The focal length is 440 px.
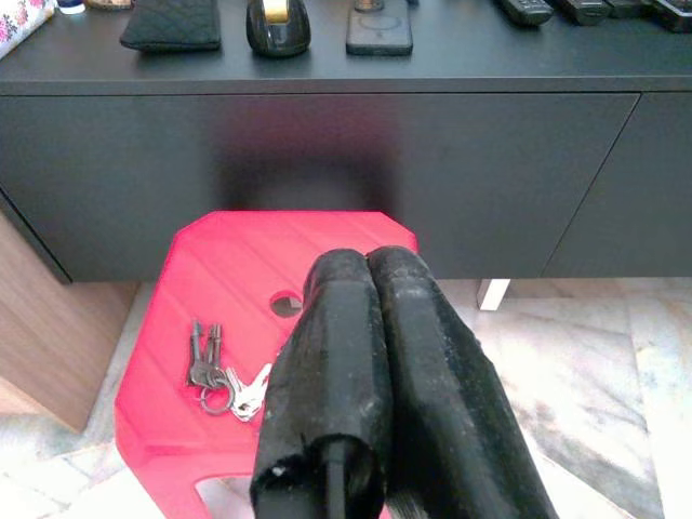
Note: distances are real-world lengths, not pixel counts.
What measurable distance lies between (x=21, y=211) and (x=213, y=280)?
34.0 centimetres

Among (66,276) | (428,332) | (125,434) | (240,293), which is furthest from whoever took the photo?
(66,276)

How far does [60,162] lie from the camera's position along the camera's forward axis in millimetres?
519

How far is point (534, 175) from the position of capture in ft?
1.74

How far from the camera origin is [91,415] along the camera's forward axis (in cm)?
77.8

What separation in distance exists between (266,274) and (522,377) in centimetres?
63.0

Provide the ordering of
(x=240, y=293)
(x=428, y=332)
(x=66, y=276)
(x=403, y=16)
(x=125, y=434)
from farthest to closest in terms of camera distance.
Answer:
(x=66, y=276) → (x=403, y=16) → (x=240, y=293) → (x=125, y=434) → (x=428, y=332)

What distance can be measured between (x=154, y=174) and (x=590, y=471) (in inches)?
32.16

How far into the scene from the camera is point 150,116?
47.5 cm

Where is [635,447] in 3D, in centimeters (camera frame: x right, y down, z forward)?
(50.3, 33.1, 76.5)

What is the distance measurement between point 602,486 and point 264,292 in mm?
675

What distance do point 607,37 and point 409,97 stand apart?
0.25 m

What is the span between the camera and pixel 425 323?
6.4 centimetres

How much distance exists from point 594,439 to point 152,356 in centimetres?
75.8

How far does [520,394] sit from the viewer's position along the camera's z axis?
830 millimetres

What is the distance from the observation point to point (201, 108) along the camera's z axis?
1.540ft

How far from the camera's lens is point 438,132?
1.595 ft

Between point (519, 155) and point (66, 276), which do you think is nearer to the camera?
point (519, 155)

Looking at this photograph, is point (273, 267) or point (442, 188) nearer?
point (273, 267)

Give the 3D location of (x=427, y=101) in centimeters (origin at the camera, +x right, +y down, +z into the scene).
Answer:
(8.5, -16.4, 46.3)

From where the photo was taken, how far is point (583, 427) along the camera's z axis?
0.79 meters

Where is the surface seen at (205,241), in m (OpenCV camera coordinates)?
(-0.151, -0.016, 0.470)

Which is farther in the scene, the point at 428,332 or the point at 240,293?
the point at 240,293
